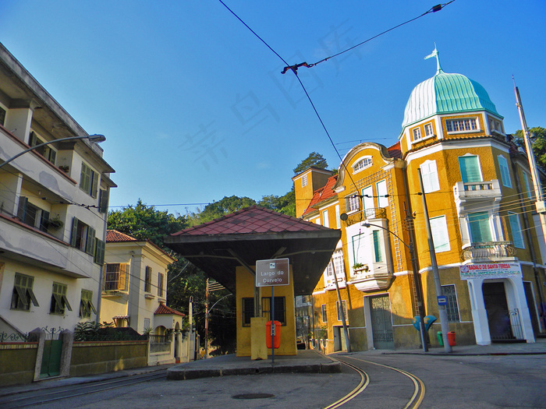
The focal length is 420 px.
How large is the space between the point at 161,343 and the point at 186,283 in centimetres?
1458

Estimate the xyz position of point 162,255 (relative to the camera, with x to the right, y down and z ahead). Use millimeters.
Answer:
(-9226, 4303, 35438)

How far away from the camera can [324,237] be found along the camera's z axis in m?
13.5

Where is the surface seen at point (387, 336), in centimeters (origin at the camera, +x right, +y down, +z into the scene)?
(793, 915, 2944)

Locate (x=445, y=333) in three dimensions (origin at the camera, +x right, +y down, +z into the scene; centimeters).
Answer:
(825, 614, 2023)

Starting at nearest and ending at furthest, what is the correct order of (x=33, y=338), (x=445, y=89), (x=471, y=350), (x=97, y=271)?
(x=33, y=338)
(x=471, y=350)
(x=97, y=271)
(x=445, y=89)

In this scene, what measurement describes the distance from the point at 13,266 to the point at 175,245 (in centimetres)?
846

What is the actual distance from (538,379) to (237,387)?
6.31 meters

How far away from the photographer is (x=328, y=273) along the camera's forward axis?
3681 centimetres

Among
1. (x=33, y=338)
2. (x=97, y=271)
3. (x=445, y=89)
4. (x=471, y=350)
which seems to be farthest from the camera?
(x=445, y=89)

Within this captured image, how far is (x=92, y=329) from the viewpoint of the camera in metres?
21.3

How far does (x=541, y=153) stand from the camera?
117 ft

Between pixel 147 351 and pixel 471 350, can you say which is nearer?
pixel 471 350

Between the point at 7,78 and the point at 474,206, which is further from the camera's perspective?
the point at 474,206

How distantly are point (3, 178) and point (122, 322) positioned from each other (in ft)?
51.0

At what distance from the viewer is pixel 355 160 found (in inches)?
1335

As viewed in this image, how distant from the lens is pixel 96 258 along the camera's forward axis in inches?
965

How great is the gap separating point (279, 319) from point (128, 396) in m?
8.83

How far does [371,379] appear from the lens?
10.0 metres

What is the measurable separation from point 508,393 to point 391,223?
75.8ft

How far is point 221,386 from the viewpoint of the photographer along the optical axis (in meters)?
9.08

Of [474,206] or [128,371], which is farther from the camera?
[474,206]

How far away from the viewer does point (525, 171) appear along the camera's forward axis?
30.1 metres
